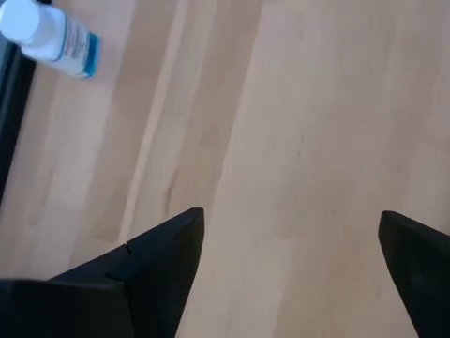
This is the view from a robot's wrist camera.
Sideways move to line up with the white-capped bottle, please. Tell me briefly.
20.7 cm left or so.

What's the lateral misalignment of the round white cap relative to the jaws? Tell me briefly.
About 22.0 cm left.

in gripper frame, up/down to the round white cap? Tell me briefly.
Move 9.2 cm up.

